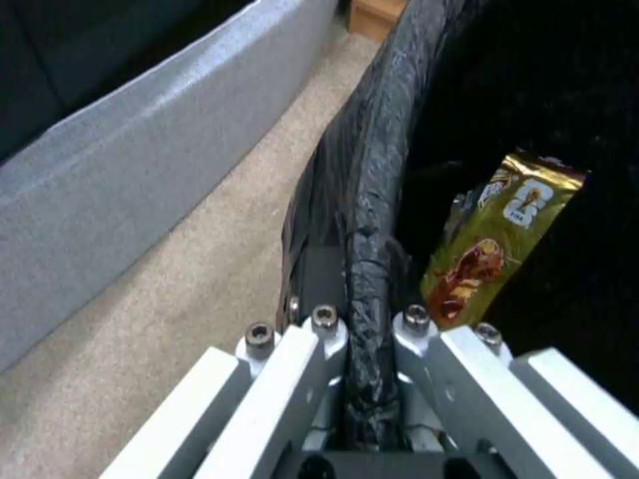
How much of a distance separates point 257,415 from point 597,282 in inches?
9.78

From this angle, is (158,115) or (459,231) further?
(158,115)

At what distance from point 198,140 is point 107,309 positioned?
0.220 meters

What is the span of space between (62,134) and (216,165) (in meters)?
0.224

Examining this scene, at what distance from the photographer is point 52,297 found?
0.399m

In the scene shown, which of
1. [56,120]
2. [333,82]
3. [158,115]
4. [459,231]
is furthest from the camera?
[333,82]

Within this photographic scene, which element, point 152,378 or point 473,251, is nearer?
point 473,251

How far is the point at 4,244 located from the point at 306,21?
523mm

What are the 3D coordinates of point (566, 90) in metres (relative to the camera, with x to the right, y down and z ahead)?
(0.144, -0.065, 0.189)

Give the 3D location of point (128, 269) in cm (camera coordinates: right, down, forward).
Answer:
(-28.5, 3.5, 48.2)

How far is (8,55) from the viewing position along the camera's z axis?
283 millimetres

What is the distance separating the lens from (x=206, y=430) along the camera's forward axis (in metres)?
0.071

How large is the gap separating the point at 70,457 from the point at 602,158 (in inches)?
21.14

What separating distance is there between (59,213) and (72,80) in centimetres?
10.9

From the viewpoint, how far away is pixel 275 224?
54.9 cm

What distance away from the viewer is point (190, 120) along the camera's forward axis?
1.475 feet

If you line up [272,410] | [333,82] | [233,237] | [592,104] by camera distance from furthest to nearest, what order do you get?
[333,82] → [233,237] → [592,104] → [272,410]

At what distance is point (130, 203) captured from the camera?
429mm

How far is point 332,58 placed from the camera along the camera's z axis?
0.797 meters

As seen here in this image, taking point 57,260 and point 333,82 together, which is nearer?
point 57,260

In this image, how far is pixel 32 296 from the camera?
376 millimetres

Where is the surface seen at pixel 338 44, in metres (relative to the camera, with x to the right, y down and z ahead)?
(0.048, -0.371, 0.828)

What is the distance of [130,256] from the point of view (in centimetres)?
47.1
